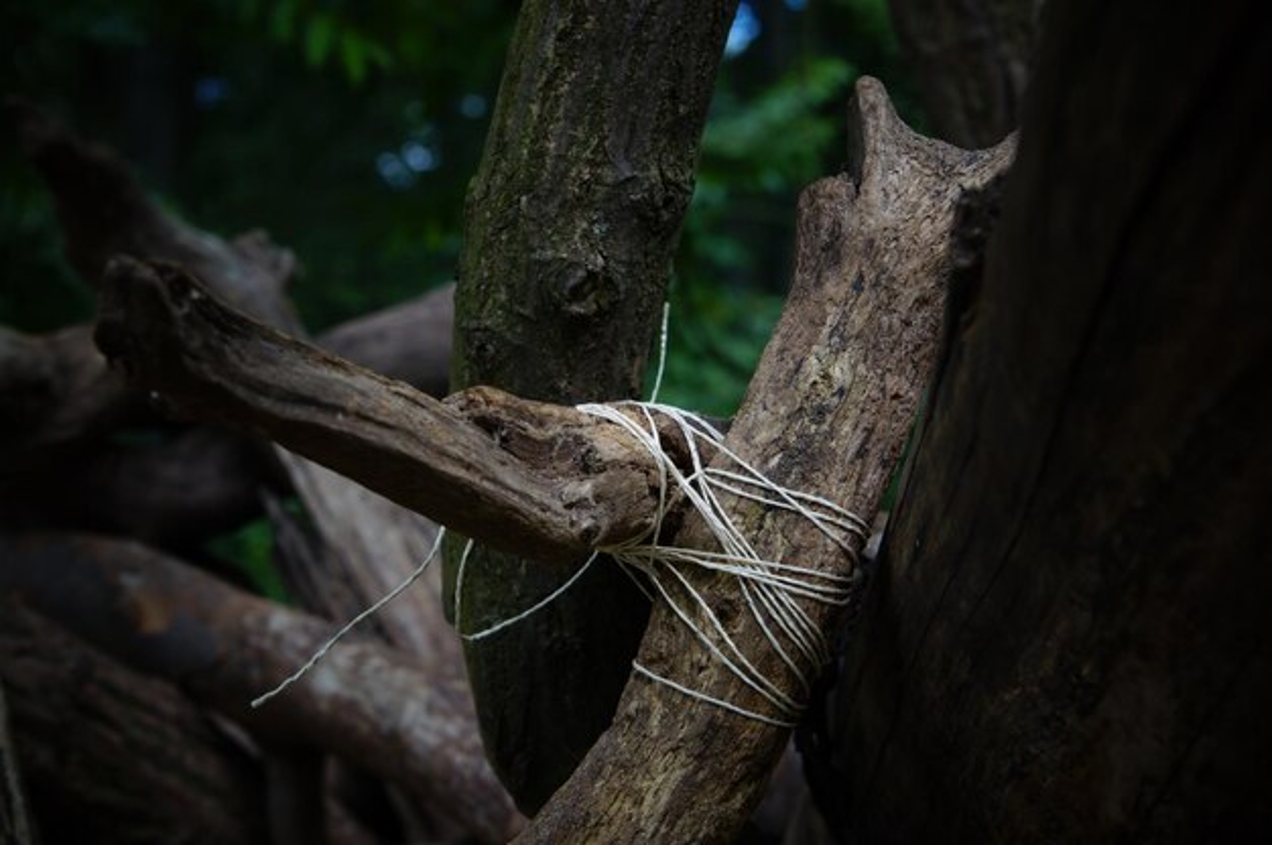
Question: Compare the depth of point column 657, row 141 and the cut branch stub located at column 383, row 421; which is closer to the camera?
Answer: the cut branch stub located at column 383, row 421

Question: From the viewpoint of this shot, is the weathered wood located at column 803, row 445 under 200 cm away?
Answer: yes

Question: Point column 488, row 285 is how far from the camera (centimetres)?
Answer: 90.7 cm

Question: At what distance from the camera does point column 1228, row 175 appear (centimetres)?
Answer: 59.6 cm

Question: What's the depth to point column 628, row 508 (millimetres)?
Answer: 797 mm

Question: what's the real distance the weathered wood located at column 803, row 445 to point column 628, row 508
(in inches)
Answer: 3.6 in

